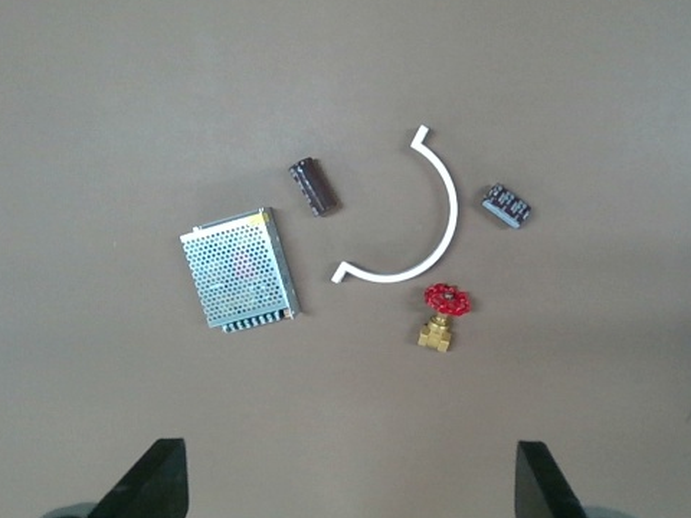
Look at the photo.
Question: From where this photo was taken, how far away is point (333,488)? (in centimeters) Digits only.
Answer: 69

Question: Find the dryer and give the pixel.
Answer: Can't see any dryer.

Question: Point to a capacitor, then give the depth in centimeters.
Answer: (314,187), 62 cm

Question: distance between point (396,488) and the metal box at (239,269)? (in centimeters) Digits only.
Answer: 33

